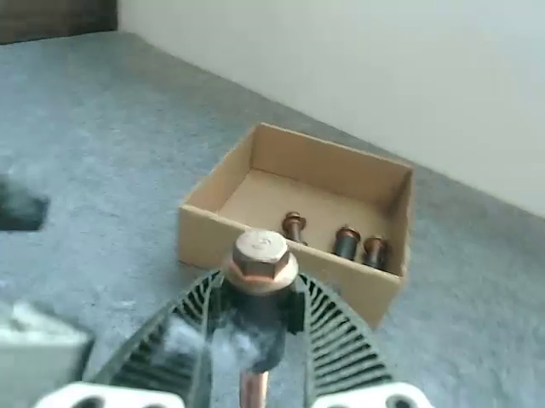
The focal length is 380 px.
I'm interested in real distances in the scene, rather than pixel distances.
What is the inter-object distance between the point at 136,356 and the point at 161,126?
1.400 ft

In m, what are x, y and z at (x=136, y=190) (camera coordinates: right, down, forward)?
(-0.138, -0.013, 0.364)

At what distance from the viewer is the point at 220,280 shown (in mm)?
114

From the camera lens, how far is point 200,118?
50.7 centimetres

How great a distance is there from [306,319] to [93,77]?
0.579m

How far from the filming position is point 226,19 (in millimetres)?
532

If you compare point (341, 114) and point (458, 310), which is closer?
point (458, 310)

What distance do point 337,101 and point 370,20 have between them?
0.327ft

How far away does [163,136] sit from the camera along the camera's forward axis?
0.455 meters

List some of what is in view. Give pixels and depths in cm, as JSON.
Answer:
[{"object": "dark sleeve", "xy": [251, 324], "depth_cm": 11.1}, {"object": "bolt", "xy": [265, 257], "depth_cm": 10.5}]

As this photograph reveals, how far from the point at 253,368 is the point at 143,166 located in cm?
32.6

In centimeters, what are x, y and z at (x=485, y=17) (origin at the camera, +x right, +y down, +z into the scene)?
(18.8, -17.4, 35.6)

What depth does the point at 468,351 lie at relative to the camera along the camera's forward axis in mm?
268

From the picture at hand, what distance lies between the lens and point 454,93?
1.315 ft

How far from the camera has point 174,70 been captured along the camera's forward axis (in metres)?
0.631

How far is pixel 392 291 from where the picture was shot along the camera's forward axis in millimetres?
254

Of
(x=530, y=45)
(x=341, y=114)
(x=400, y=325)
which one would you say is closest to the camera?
(x=400, y=325)

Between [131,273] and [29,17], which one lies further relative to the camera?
[29,17]
